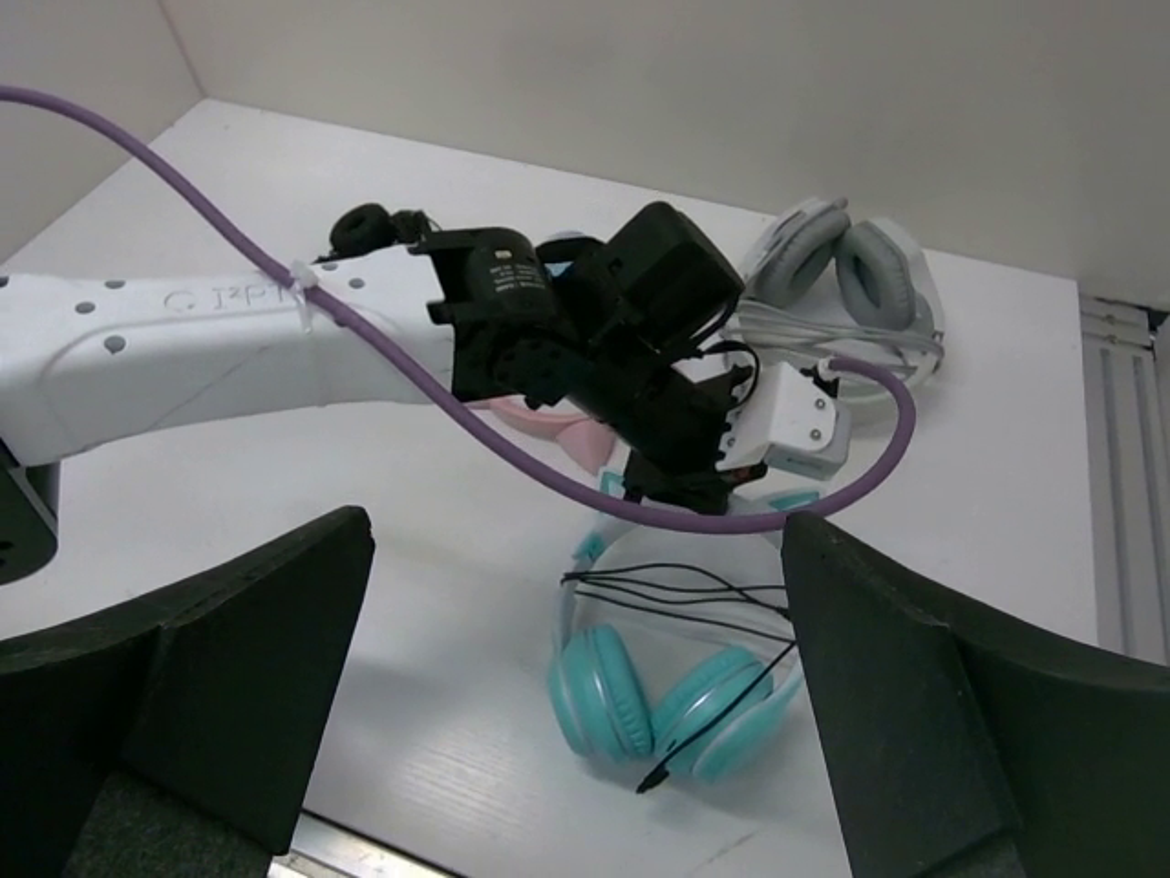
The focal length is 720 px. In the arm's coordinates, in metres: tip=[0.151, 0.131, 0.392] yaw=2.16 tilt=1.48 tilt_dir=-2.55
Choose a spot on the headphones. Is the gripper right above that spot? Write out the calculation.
Headphones: pixel (607, 721)
Spot straight below the gripper: (610, 803)
Gap right in the picture: about 0.000 m
Gap up in the picture: about 0.037 m
Picture right, in the arm's axes = (cos(yaw), sin(yaw)) = (cos(2.16), sin(2.16)) = (-0.556, 0.831)
Picture up, in the arm's axes = (-sin(yaw), cos(yaw)) = (-0.831, -0.556)
Move = gap right * picture right + gap up * picture up = 0.000 * (-0.556, 0.831) + 0.037 * (-0.831, -0.556) = (-0.031, -0.021) m
New position = tip + move = (0.151, 0.131) + (-0.031, -0.021) = (0.120, 0.110) m
Distance to move = sqrt((-0.031)^2 + (-0.021)^2) = 0.037 m
Lined up (within 0.02 m)? 0.037 >= 0.02, so no
